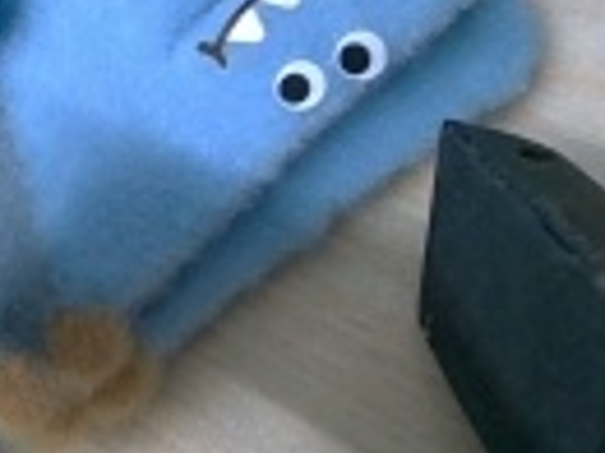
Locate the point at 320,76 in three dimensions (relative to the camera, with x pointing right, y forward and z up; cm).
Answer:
(0.2, 11.1, 1.6)

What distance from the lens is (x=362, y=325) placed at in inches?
4.75

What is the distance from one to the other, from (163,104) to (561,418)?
2.22 inches

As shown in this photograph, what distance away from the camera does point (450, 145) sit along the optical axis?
9.3cm

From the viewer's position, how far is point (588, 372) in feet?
0.25

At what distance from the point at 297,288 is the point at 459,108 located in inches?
1.11

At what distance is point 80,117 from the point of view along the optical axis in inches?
4.55

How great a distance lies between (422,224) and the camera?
121 mm

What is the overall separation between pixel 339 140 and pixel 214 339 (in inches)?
1.14

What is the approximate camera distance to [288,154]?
0.11m

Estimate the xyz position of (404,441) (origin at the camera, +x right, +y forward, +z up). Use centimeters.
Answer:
(1.0, 11.7, -2.3)

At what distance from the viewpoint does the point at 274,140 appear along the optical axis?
0.11m

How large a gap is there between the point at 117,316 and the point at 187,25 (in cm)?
3.4

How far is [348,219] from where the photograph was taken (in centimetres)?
12.4

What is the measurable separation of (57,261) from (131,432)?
0.03m

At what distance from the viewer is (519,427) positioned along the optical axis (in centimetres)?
8.5

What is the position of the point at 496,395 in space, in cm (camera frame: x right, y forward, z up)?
(1.5, 8.8, -1.3)
